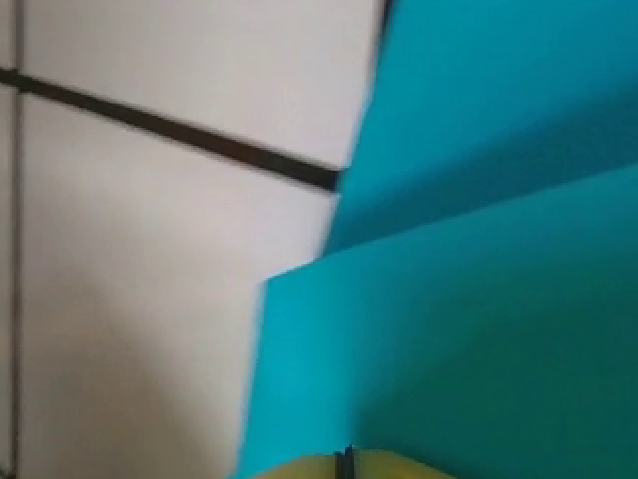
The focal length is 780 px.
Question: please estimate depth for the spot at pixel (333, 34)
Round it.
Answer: 0.10 metres.

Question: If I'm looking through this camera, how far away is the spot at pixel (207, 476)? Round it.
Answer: 0.14 metres.

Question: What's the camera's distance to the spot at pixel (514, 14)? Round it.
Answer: 0.08 metres.

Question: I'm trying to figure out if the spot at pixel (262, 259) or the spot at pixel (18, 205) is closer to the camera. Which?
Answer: The spot at pixel (262, 259).

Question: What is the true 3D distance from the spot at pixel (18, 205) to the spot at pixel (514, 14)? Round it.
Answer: 0.13 metres.

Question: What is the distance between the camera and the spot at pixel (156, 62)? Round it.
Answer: 0.13 metres.

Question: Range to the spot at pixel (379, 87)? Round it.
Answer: 0.09 metres.

